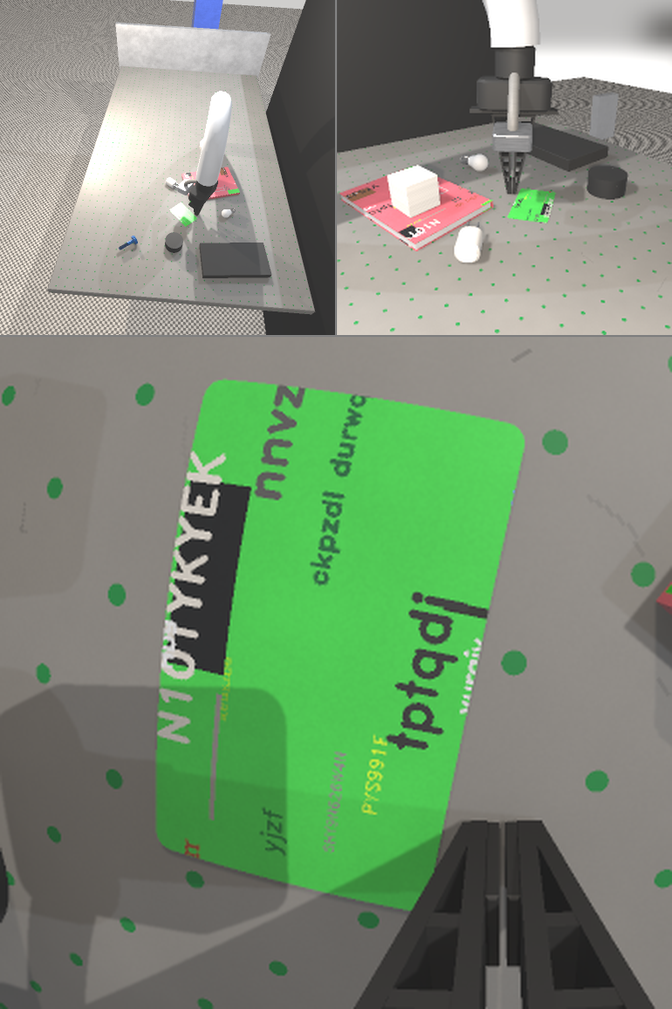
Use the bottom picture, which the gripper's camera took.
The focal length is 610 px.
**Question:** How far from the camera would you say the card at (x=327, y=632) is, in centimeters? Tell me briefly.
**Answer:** The card at (x=327, y=632) appears at a camera distance of 9.8 cm.

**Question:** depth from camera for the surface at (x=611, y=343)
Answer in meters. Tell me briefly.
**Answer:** The z-distance from the camera to the surface at (x=611, y=343) is 0.078 m.

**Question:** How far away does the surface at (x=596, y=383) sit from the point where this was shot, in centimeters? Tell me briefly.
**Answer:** The z-distance from the camera to the surface at (x=596, y=383) is 8.0 cm.

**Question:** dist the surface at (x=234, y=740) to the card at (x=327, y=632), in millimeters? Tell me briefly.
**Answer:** The Euclidean distance from the surface at (x=234, y=740) to the card at (x=327, y=632) measures 26 mm.

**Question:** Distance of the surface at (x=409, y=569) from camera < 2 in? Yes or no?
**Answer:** No.

